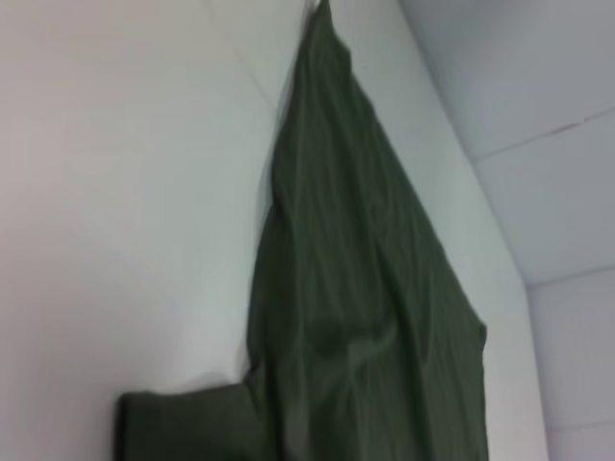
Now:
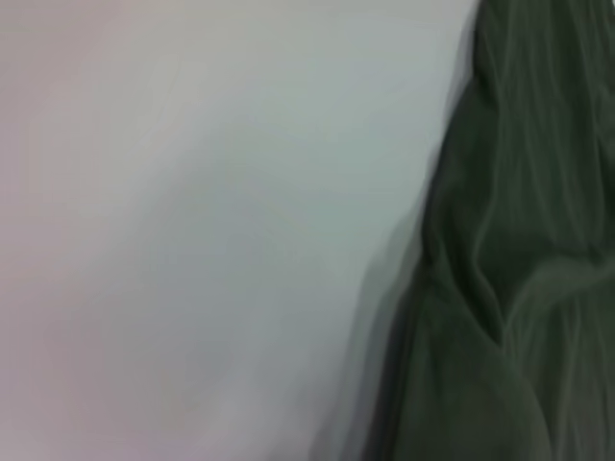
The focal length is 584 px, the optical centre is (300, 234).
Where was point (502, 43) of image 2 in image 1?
[292, 181]
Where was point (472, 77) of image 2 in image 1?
[271, 209]
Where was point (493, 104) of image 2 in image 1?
[288, 229]
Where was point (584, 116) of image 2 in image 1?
[362, 222]
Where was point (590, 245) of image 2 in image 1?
[373, 322]
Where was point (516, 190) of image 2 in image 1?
[311, 291]
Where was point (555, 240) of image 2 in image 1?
[345, 324]
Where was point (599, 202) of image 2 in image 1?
[378, 287]
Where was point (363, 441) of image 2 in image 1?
out of view
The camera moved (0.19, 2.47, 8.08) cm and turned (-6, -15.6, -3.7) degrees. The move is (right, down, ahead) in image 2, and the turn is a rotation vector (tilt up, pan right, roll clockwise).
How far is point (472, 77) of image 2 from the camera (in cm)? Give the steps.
Same point in image 1: (271, 209)
Lens distortion: small
With the camera's turn undone = (271, 209) rotated by (6, 15.6, 3.7) degrees = (437, 149)
Shift in y = 149 − 77 = 72 px
Pixels from centre = 149 − 234 = -85 px
Depth = (focal length × move down − pixels from centre × move ahead) ÷ shift = (584 × 2.47 − (-85) × 8.08) ÷ 72 = (1442.48 − (-686.8)) ÷ 72 = 2129.28 ÷ 72 = 29.6 cm
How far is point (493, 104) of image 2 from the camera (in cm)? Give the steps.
Same point in image 1: (288, 229)
Lens distortion: small
With the camera's turn undone = (288, 229) rotated by (6, 15.6, 3.7) degrees = (453, 171)
Shift in y = 171 − 104 = 67 px
Pixels from centre = 171 − 234 = -63 px
Depth = (focal length × move down − pixels from centre × move ahead) ÷ shift = (584 × 2.47 − (-63) × 8.08) ÷ 67 = (1442.48 − (-509.04)) ÷ 67 = 1951.52 ÷ 67 = 29.1 cm
